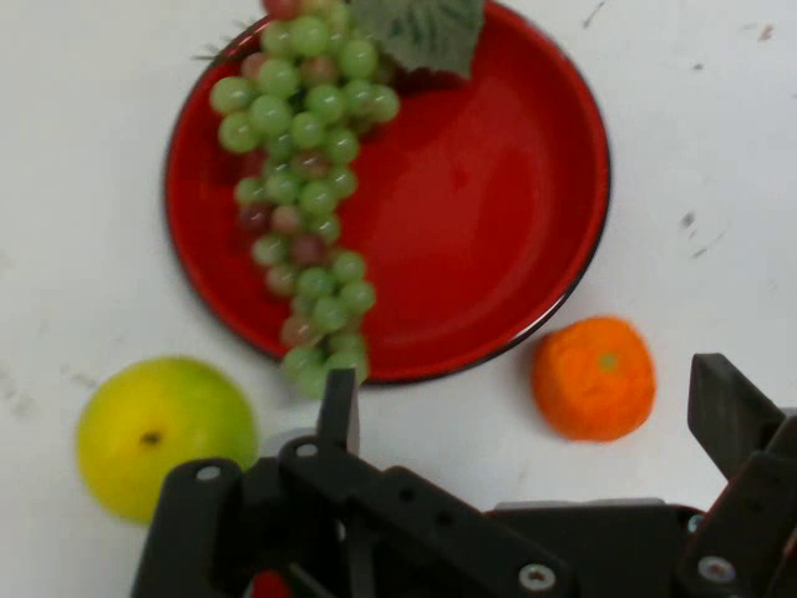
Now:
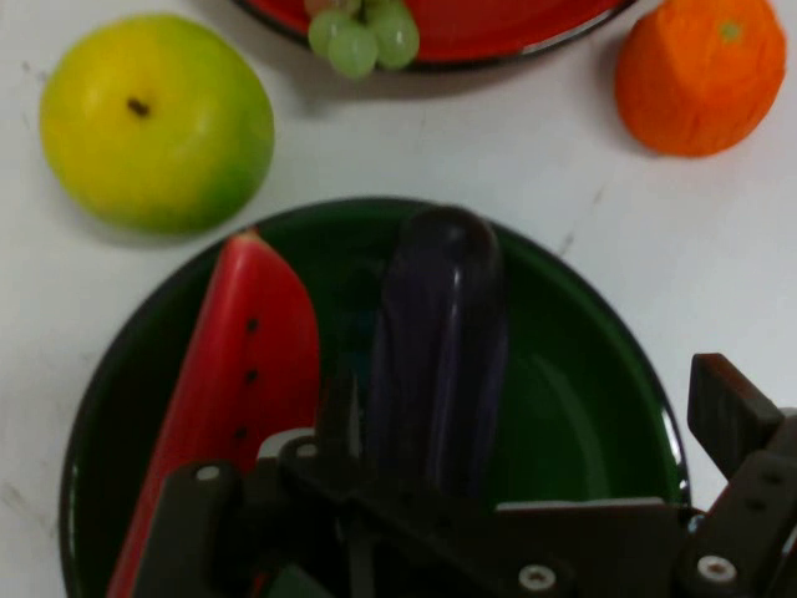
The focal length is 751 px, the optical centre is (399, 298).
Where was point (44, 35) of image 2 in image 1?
[80, 349]
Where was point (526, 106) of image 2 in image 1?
[463, 398]
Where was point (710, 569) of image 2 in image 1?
on the gripper
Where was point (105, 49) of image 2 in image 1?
[125, 397]
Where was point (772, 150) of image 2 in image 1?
[665, 433]
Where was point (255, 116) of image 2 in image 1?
[241, 436]
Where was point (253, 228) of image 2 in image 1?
hidden
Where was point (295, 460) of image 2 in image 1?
on the gripper
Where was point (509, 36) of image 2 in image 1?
[444, 350]
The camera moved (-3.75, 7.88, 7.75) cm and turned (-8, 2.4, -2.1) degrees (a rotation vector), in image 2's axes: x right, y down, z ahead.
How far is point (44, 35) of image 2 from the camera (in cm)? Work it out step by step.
Match in image 1: (80, 349)
Lens distortion: small
Corrected for the turn = (80, 349) rotated by (8, -2.4, 2.1) degrees = (42, 231)
Shift in y = 231 − 35 = 196 px
Pixels from centre = 231 − 298 = -67 px
Depth = (focal length × move down − pixels from centre × move ahead) / shift = (751 × 7.88 − (-67) × 7.75) / 196 = (5917.88 − (-519.25)) / 196 = 6437.13 / 196 = 32.8 cm
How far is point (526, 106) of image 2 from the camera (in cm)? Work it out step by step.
Match in image 1: (463, 398)
Lens distortion: small
Corrected for the turn = (463, 398) rotated by (8, -2.4, 2.1) degrees = (429, 294)
Shift in y = 294 − 106 = 188 px
Pixels from centre = 294 − 298 = -4 px
Depth = (focal length × move down − pixels from centre × move ahead) / shift = (751 × 7.88 − (-4) × 7.75) / 188 = (5917.88 − (-31)) / 188 = 5948.88 / 188 = 31.6 cm
